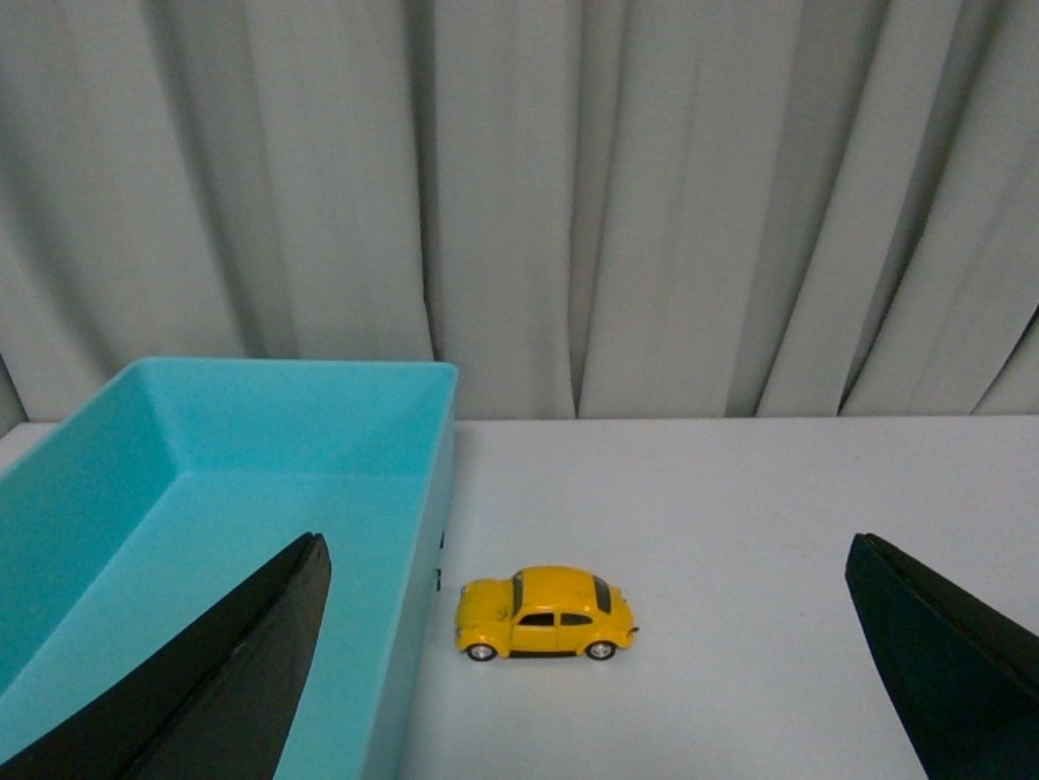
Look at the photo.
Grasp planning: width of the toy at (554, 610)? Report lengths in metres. approx. 0.049 metres
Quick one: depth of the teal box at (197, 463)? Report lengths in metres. approx. 0.506 metres
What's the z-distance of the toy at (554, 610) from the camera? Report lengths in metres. approx. 0.355 metres
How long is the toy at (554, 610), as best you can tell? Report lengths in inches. approx. 3.9 inches
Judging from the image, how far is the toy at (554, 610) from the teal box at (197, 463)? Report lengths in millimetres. approx. 318 millimetres
